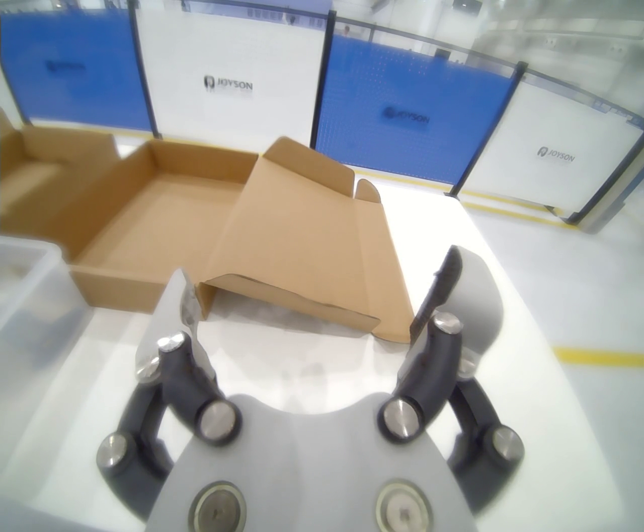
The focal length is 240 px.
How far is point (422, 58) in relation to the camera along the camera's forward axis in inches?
67.86

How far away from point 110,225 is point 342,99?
6.873ft

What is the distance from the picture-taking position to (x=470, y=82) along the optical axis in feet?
5.976

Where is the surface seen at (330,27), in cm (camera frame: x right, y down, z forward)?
(12.3, -166.6, 165.7)

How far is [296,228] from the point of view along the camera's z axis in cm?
35.7

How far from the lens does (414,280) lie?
382mm

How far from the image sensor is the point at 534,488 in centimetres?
20.7

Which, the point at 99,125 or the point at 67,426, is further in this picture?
the point at 99,125

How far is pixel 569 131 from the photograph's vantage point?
199.3 cm

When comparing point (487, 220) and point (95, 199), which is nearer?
point (95, 199)

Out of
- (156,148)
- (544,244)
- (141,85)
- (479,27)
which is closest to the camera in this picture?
(156,148)

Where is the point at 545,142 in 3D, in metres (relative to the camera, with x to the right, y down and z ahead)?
(2.171, -1.084, 2.088)

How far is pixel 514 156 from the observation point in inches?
87.09

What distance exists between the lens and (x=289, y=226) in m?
0.355

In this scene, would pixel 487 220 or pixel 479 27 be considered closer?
pixel 479 27

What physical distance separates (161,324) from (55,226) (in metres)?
0.339

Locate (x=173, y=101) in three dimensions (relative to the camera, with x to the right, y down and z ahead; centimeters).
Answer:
(-124.0, -138.8, 206.9)

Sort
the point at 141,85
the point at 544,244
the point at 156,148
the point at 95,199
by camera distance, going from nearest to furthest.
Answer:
1. the point at 95,199
2. the point at 156,148
3. the point at 141,85
4. the point at 544,244

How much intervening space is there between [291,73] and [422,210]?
76.64 inches

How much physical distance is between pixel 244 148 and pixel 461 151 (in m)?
2.083

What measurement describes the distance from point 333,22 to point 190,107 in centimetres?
136.8

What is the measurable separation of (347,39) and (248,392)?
2.281 m

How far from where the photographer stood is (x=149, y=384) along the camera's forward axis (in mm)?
75
